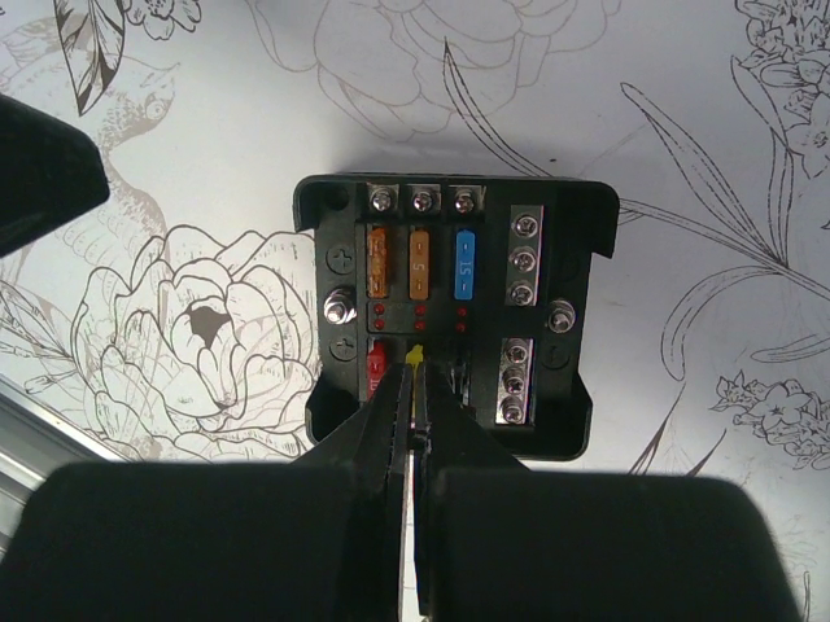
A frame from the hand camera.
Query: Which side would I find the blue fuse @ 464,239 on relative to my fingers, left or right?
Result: Right
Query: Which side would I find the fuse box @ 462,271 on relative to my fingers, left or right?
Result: Right
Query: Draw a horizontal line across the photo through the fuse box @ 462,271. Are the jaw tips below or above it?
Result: Below
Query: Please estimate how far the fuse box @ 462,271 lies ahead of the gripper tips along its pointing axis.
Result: About 2.1 cm
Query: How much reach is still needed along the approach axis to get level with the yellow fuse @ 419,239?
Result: About 2.9 cm
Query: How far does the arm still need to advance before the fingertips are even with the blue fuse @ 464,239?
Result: About 2.6 cm
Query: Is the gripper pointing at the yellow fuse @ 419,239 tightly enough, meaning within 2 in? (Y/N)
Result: Y
